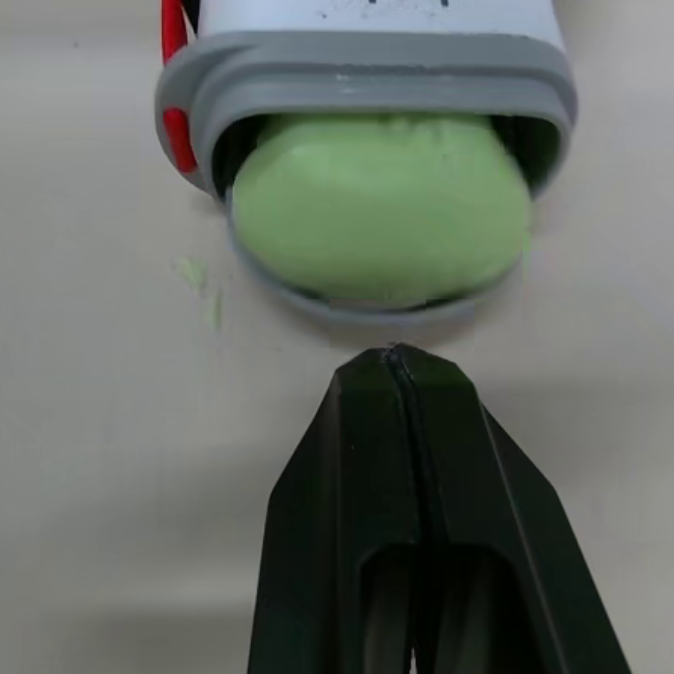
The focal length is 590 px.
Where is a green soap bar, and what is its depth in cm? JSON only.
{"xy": [375, 204], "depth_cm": 9.4}
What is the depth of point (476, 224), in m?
0.097
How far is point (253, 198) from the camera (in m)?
0.097
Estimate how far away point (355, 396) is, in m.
0.075
